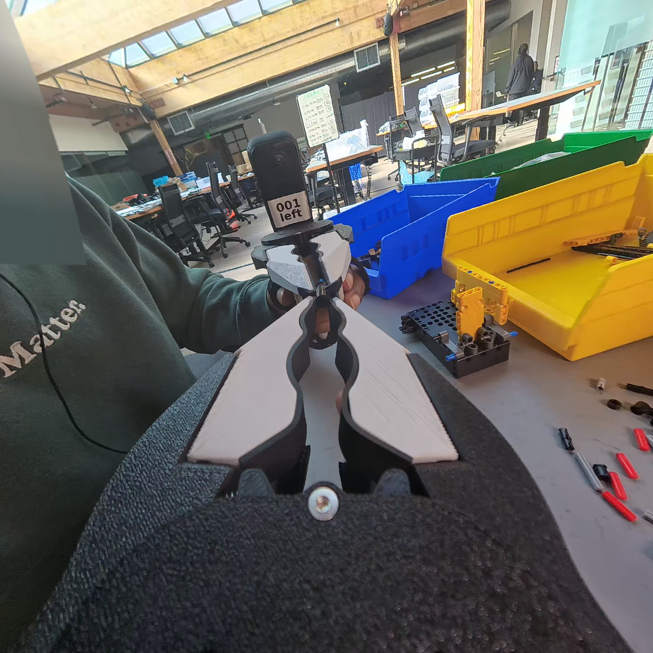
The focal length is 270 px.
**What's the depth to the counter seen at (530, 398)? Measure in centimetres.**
Approx. 23.8 centimetres

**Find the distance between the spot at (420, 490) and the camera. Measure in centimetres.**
Approx. 6.0 centimetres

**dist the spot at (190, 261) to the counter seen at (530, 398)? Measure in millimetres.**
Approx. 4194 millimetres

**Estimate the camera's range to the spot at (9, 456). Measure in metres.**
Approx. 0.164 metres

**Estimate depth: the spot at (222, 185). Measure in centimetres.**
Approx. 409.2 centimetres

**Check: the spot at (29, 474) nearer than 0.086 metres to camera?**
No

